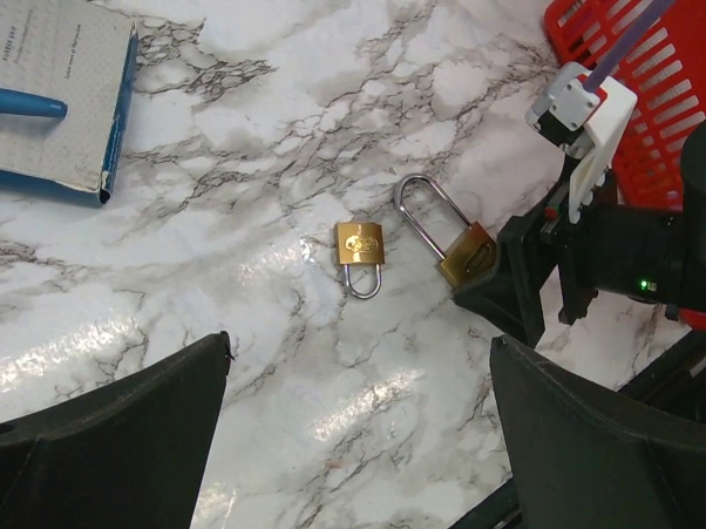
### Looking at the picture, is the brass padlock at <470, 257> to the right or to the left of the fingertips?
Right

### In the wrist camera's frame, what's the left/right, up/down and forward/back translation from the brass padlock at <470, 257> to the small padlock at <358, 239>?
91 mm to the left, 11 mm up and 38 mm back

